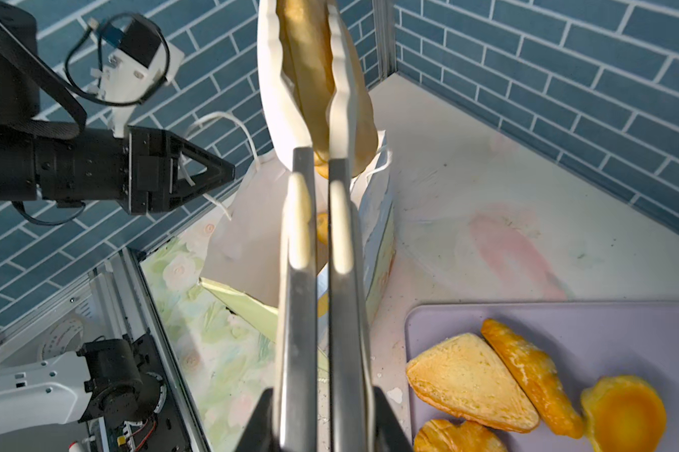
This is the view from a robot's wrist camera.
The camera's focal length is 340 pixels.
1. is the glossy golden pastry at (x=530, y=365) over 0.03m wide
yes
